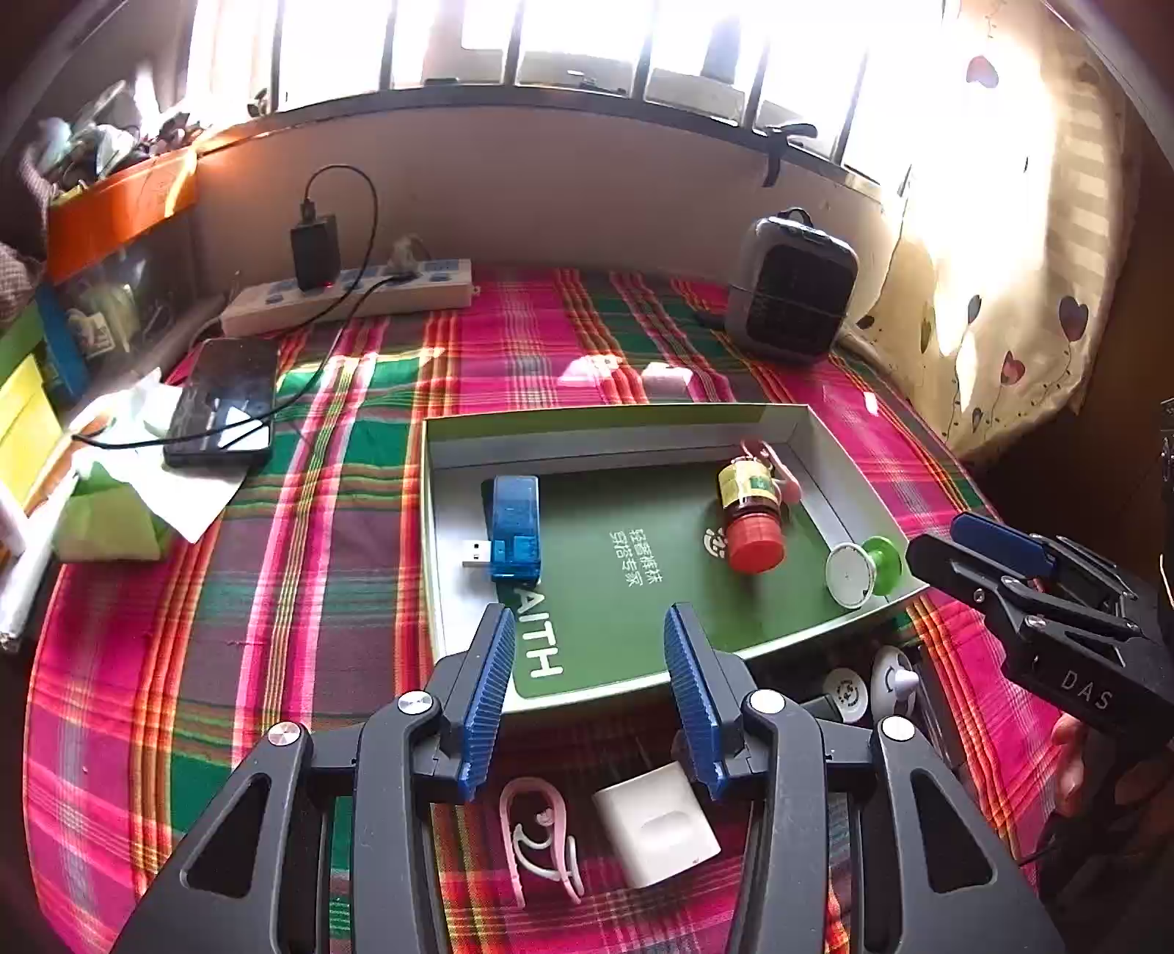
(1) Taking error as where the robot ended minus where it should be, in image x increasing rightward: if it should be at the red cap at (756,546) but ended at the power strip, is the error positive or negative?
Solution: negative
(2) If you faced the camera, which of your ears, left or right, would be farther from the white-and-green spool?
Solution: right
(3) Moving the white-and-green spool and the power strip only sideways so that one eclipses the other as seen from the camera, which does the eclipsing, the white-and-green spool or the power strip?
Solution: the white-and-green spool
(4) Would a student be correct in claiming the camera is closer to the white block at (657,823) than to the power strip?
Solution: yes
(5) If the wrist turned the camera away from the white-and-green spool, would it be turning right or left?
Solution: left
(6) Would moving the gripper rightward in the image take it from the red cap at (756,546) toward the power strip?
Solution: no
